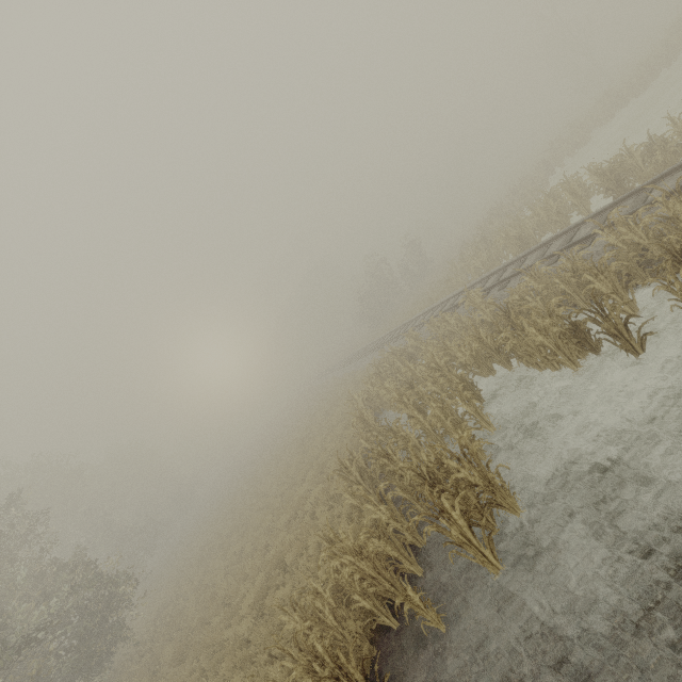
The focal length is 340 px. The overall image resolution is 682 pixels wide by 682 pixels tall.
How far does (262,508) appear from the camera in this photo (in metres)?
19.8

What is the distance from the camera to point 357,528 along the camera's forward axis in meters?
9.22

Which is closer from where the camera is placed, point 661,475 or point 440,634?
point 661,475

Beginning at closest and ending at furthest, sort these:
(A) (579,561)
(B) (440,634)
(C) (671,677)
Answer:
(C) (671,677), (A) (579,561), (B) (440,634)

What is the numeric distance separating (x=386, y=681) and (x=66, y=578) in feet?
67.4

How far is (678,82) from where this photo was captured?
21.4 metres

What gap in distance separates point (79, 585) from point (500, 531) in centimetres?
1875

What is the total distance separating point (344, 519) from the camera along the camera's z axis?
10578 mm

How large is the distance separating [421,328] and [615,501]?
1612 cm

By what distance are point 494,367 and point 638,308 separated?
4.39 m

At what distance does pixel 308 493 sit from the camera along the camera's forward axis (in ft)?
51.6

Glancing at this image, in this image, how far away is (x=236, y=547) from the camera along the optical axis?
1784 centimetres

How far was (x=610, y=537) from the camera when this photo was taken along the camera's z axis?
16.0ft

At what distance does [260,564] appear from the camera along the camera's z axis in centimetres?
1373

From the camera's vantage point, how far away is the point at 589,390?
7.36 meters

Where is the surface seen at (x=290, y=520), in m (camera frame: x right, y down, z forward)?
(-2.29, 8.14, 15.45)

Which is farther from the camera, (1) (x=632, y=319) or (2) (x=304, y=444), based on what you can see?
(2) (x=304, y=444)

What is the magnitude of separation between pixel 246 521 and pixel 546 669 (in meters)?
20.0

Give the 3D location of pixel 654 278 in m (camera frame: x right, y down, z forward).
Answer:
(5.78, -1.15, 6.29)

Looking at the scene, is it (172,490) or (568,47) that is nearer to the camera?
(568,47)

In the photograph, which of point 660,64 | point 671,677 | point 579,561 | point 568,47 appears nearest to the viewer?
point 671,677
